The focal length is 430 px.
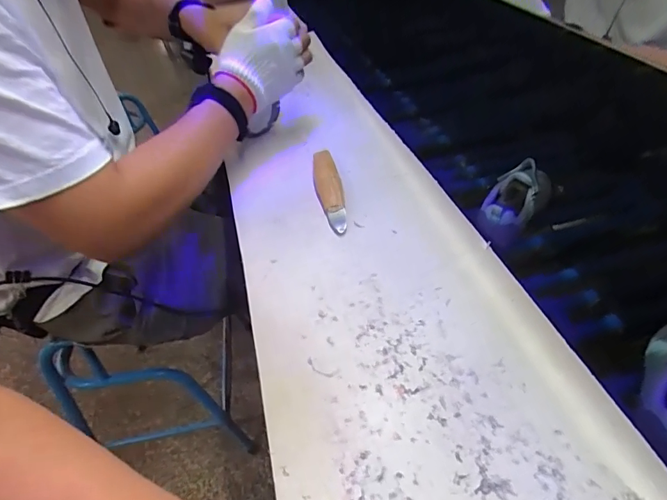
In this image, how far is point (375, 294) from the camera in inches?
17.37

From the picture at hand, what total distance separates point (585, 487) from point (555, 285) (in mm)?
261

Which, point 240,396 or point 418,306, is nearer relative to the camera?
point 418,306

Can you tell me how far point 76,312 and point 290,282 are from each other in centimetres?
36.4

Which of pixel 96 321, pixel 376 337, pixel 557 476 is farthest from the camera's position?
pixel 96 321

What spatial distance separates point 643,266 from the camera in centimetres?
53.5

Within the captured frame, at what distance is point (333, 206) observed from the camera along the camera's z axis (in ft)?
1.763

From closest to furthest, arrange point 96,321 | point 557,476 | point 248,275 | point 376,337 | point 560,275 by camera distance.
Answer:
point 557,476 < point 376,337 < point 248,275 < point 560,275 < point 96,321

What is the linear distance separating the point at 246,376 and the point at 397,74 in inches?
35.37

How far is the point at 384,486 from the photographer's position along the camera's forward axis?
0.308 m

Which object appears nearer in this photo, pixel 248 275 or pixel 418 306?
pixel 418 306

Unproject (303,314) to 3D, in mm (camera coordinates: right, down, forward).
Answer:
(-30, 65, 432)

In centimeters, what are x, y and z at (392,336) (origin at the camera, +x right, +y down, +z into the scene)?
(5.5, 8.1, 40.5)

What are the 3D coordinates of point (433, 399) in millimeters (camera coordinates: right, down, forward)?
(82, 122, 353)

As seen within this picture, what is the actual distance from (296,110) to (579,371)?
0.575m

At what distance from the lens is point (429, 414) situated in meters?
0.344

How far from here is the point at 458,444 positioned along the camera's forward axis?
32.7 cm

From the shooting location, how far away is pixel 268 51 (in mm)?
553

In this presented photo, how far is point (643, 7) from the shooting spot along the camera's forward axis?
688 millimetres

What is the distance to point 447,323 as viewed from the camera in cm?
40.6

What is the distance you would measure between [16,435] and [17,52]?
311 millimetres

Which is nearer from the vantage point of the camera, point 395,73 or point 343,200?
point 343,200

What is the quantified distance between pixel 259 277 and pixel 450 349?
0.702 ft
